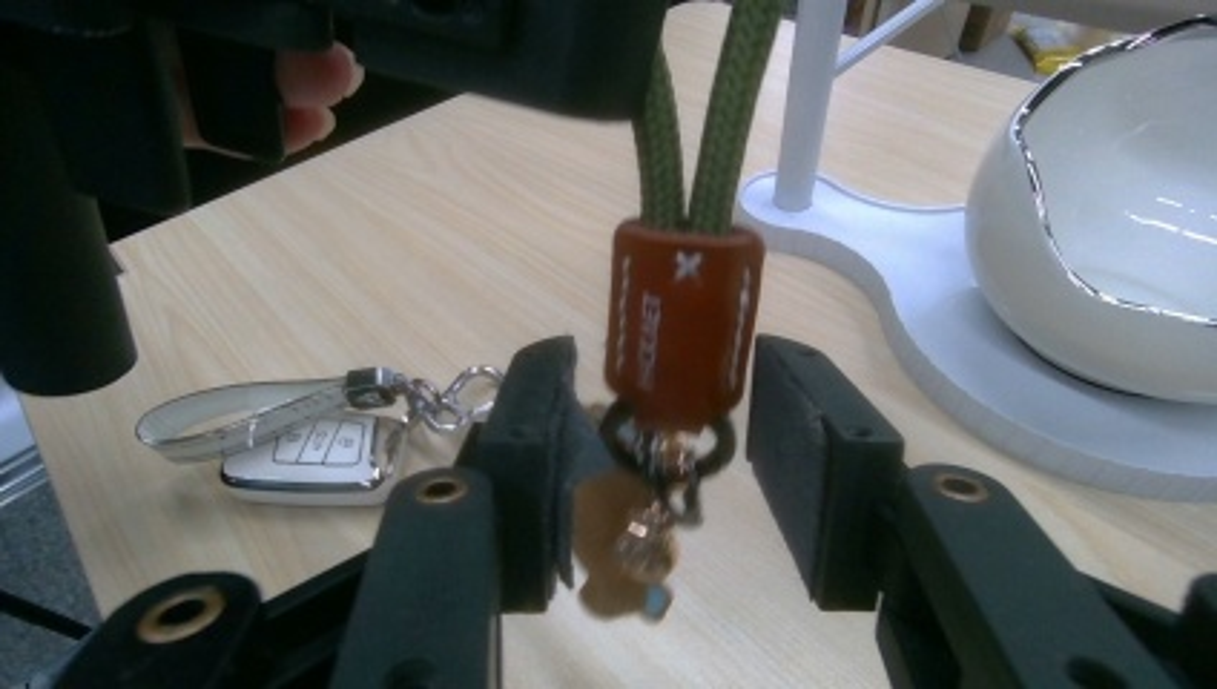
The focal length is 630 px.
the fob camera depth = 228 mm.
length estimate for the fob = 65 mm.
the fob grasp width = 31 mm.
